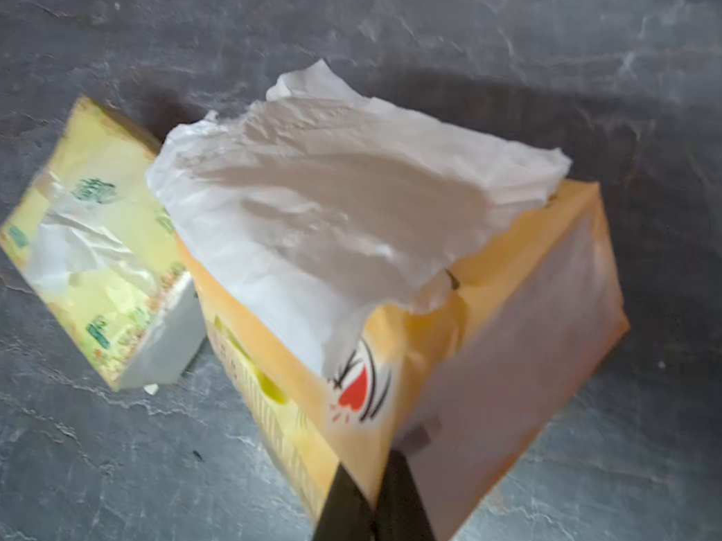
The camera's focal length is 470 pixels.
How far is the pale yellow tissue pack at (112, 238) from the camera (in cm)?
23.8
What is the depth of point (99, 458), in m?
0.263
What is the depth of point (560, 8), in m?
0.234
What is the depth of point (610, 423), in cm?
19.1
